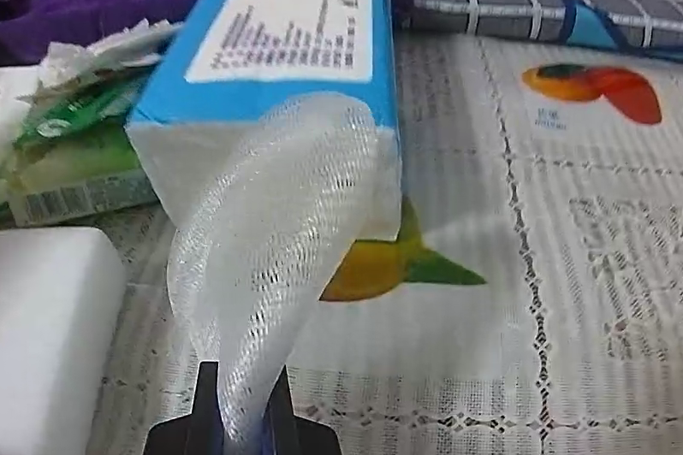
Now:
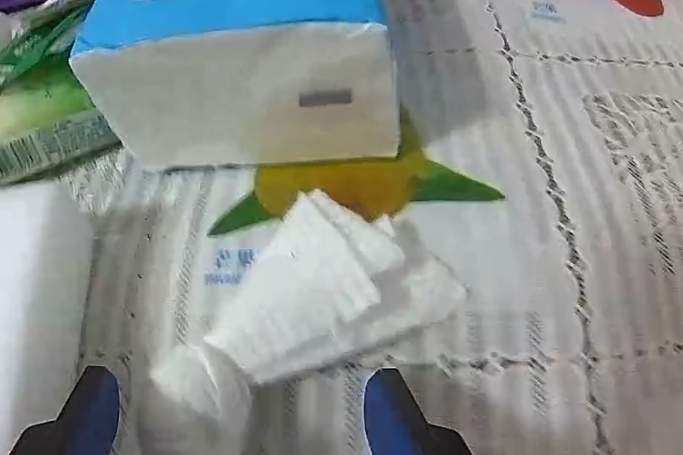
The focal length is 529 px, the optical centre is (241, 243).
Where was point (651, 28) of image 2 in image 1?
[646, 136]
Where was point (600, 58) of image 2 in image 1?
[592, 164]
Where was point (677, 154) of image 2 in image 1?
[651, 254]
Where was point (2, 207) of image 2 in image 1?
[53, 244]
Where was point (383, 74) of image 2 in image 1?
[391, 170]
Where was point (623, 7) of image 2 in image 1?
[622, 115]
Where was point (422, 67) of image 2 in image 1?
[429, 164]
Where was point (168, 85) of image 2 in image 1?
[208, 160]
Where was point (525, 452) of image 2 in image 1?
out of view
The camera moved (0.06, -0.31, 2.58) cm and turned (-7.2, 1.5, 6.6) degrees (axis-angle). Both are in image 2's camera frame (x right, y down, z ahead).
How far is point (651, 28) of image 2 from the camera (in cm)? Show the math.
In image 1: (646, 136)
Lens distortion: too large to triangulate
Depth by eye ~ 16.9 cm
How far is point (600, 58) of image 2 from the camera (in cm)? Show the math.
In image 1: (592, 164)
Lens distortion: too large to triangulate
Depth by eye ~ 16.5 cm
